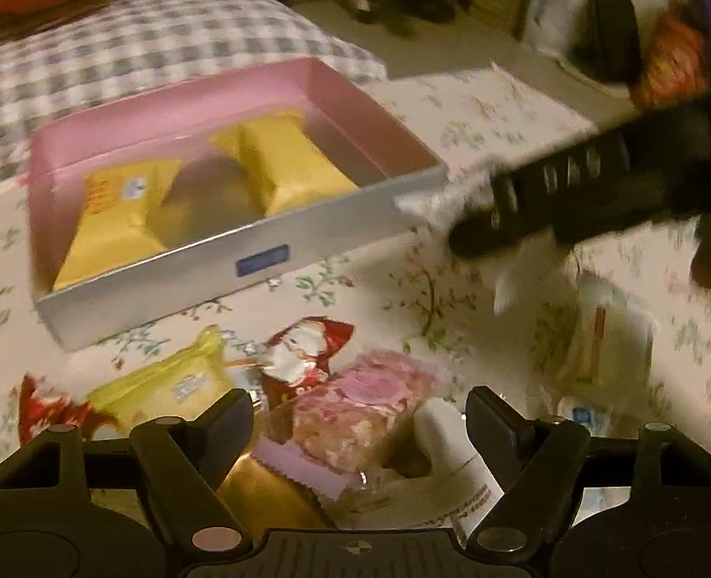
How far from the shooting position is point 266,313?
0.27m

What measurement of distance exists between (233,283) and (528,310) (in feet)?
0.57

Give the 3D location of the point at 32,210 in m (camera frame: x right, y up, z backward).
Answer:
(-0.198, 0.047, -0.248)

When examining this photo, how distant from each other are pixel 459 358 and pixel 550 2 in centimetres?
164.1

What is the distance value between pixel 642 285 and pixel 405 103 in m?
0.28

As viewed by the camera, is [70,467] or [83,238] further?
[83,238]

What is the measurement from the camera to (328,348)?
211 millimetres

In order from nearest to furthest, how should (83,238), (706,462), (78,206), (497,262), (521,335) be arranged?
(706,462) < (497,262) < (83,238) < (521,335) < (78,206)

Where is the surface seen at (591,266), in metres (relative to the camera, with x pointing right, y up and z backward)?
(0.166, 0.016, -0.315)

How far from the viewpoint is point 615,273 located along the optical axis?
1.024 ft

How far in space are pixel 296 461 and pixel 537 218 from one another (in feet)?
0.39

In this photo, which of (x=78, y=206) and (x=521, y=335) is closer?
(x=521, y=335)

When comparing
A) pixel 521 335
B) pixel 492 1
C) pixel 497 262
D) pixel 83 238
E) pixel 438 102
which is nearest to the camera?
pixel 497 262

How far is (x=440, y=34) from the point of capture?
1.56m

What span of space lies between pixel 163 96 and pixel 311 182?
0.18m

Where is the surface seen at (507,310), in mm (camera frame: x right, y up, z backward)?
(90, -13, -279)

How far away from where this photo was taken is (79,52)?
0.34m

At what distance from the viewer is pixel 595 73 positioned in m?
1.42

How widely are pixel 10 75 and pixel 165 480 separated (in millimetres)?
419

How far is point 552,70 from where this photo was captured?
4.815 feet

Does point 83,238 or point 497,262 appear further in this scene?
point 83,238

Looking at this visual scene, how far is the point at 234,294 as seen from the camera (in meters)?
0.28

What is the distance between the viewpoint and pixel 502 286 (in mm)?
204
